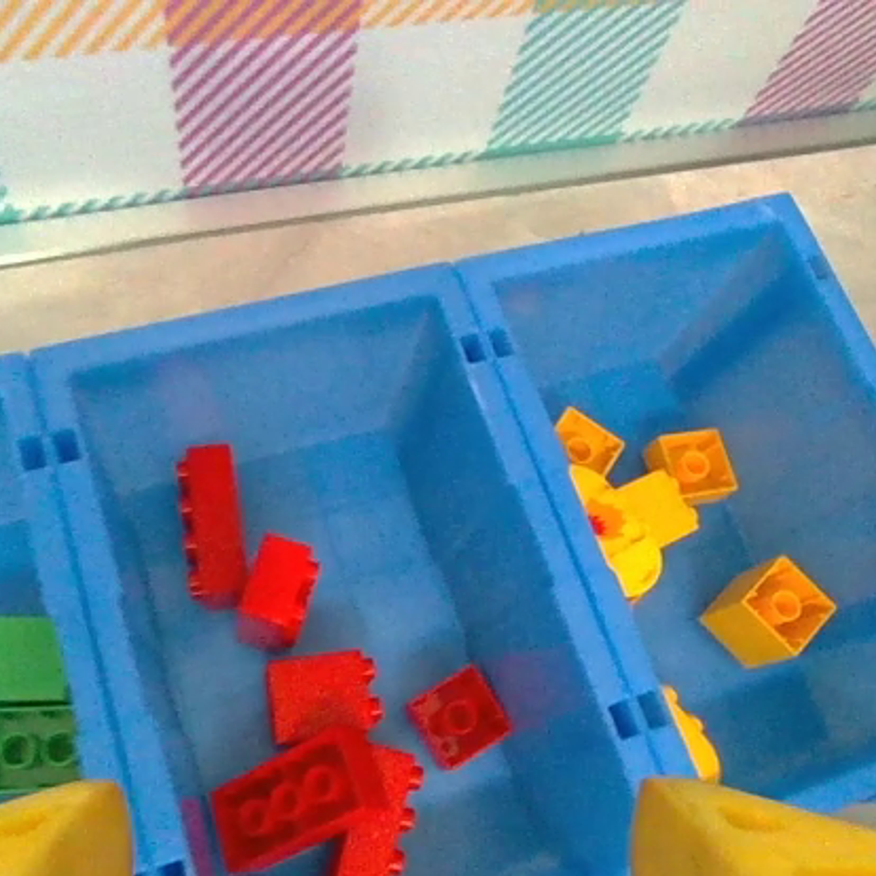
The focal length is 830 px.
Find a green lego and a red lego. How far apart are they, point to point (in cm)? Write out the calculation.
Green lego: at (11, 654), depth: about 31.3 cm
Red lego: at (458, 718), depth: about 34.4 cm
Gap across the image: about 17.5 cm
Depth gap = 34.4 - 31.3 = 3.1 cm
Total distance = sqrt(gap across the image^2 + depth gap^2) = sqrt(17.5^2 + 3.1^2) = 17.8 cm
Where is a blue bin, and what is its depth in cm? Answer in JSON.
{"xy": [712, 318], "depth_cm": 38.8}
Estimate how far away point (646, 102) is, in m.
0.483
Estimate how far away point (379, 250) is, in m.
0.436
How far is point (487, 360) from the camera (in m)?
0.296
